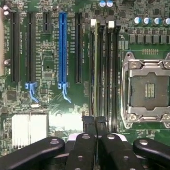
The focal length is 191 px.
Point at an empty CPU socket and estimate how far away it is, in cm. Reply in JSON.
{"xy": [149, 90], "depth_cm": 25.2}
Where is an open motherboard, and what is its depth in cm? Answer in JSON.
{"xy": [48, 71], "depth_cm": 24.9}
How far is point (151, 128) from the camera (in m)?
0.257
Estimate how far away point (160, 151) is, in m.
0.092
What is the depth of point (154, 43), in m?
0.249
